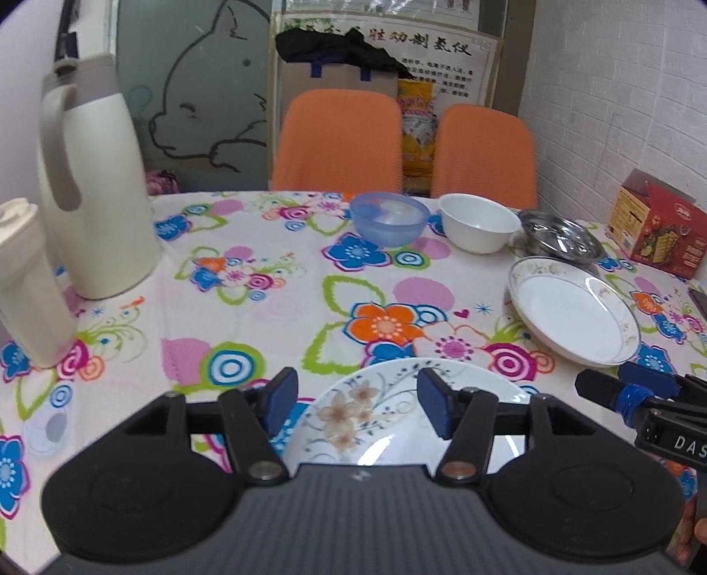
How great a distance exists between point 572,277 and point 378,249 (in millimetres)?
250

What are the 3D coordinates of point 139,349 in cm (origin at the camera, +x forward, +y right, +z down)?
(23.7, -19.9, 4.9)

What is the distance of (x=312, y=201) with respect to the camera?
19.32 inches

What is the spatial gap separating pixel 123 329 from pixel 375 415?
9.73 inches

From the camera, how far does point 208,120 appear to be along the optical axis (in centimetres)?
121.2

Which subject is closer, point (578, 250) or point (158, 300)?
point (158, 300)

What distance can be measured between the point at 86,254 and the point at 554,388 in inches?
18.27

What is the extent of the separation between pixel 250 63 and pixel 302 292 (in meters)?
1.296

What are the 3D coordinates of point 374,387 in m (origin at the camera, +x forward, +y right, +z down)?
(0.205, 0.006, 0.059)

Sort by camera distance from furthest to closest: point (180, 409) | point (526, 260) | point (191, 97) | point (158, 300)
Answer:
point (191, 97)
point (526, 260)
point (158, 300)
point (180, 409)

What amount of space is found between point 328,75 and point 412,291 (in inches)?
39.26

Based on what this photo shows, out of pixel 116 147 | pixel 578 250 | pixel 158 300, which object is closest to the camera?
pixel 116 147

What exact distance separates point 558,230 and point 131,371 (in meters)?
0.561

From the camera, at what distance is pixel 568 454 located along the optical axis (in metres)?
0.058

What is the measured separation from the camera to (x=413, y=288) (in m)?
0.342

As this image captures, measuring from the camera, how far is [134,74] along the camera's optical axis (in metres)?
0.985

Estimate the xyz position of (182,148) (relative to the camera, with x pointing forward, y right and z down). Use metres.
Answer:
(1.270, -0.861, -0.687)

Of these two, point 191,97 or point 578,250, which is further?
point 191,97

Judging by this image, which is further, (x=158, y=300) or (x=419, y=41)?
(x=419, y=41)

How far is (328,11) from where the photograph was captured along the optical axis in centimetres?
93.3

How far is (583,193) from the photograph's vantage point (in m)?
0.867

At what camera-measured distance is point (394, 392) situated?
20.9 centimetres

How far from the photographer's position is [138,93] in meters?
1.050
